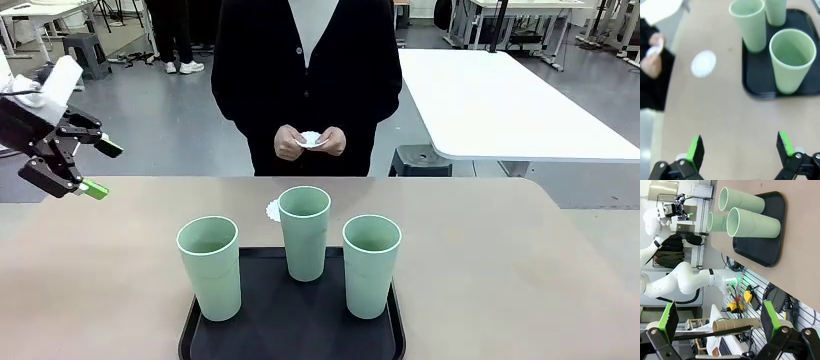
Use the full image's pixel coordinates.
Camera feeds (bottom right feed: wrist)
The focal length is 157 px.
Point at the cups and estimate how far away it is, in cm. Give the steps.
Pixel: (755, 226)
Edge pixels: (752, 237), (754, 212)
Size in the image = sqrt((754 - 752)^2 + (237 - 212)^2) = 25 px
True size ≈ 7.5 cm
Depth = focal length * true size / size in the image = 157 * 7.5 / 25 = 47.1 cm
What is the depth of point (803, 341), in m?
0.085
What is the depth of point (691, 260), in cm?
449.6
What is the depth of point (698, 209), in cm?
421.5
